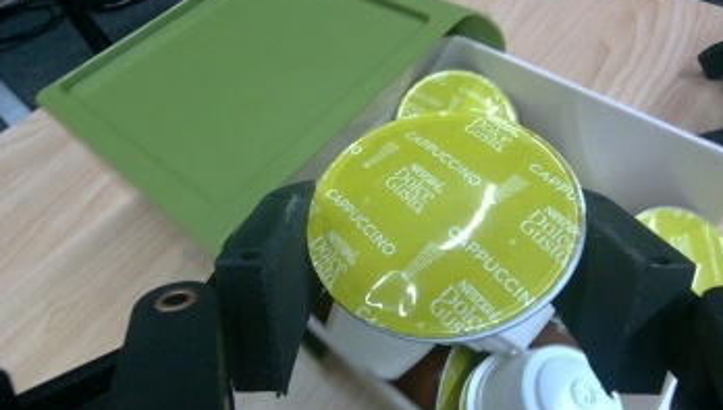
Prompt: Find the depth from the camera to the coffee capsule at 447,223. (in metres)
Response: 0.088

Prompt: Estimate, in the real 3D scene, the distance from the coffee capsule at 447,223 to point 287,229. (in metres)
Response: 0.031

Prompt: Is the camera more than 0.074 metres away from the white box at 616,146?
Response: Yes

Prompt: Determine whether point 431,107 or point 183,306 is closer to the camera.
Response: point 183,306

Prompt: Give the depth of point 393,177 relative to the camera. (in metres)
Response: 0.097

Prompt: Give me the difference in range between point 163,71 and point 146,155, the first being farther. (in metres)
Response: 0.032

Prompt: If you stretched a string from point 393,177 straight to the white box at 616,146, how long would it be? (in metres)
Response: 0.124

